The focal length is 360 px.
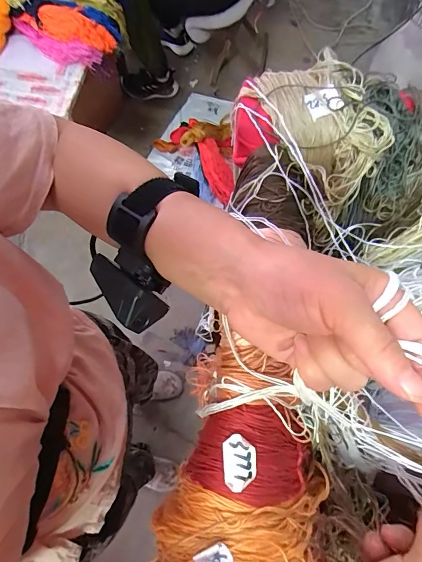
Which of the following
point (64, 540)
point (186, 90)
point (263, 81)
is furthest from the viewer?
point (186, 90)

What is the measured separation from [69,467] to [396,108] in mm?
425

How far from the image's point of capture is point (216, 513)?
221mm

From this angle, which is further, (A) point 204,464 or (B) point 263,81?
(B) point 263,81

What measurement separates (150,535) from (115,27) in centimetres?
147.3

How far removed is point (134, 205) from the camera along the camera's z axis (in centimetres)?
23.5

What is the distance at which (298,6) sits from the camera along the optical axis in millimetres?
2215

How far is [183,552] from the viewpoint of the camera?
21.9 cm

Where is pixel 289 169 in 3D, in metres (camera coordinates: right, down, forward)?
(0.061, -0.087, 0.283)

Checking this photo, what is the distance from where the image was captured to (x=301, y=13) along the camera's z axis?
7.040 ft

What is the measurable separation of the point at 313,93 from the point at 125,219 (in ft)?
0.582

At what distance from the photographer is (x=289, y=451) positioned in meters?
0.239

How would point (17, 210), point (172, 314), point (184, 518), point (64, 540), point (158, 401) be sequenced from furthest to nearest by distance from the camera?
point (172, 314) → point (158, 401) → point (64, 540) → point (17, 210) → point (184, 518)

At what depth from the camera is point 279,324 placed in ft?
0.617

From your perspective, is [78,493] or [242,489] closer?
[242,489]

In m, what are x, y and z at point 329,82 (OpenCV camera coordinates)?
(0.093, -0.157, 0.287)

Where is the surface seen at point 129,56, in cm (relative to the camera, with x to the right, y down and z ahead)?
(-38.1, -104.8, 169.0)

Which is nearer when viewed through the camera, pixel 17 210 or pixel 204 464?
pixel 204 464

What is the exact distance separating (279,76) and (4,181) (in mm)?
226

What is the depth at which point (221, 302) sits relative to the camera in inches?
8.10

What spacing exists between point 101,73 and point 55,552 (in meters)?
1.087

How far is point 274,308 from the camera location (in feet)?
0.589

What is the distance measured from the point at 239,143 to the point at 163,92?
1633 mm
